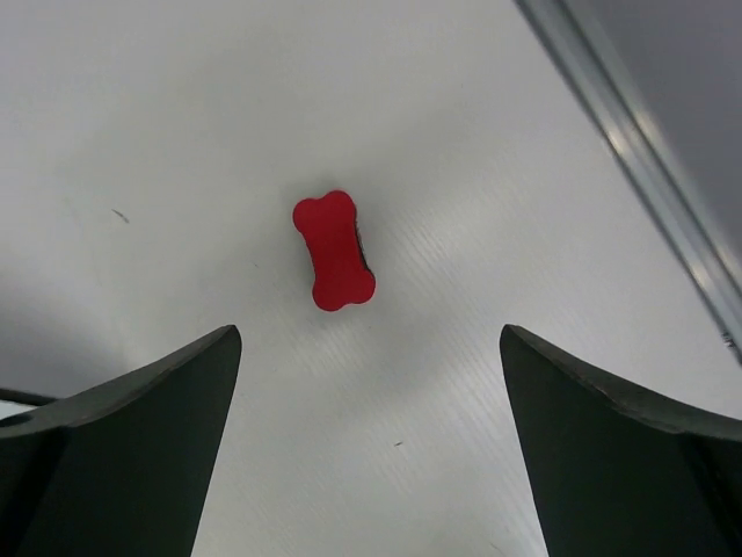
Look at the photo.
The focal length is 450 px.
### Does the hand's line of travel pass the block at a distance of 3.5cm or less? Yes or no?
no

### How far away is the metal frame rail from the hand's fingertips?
27cm

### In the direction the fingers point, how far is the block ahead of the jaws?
12cm

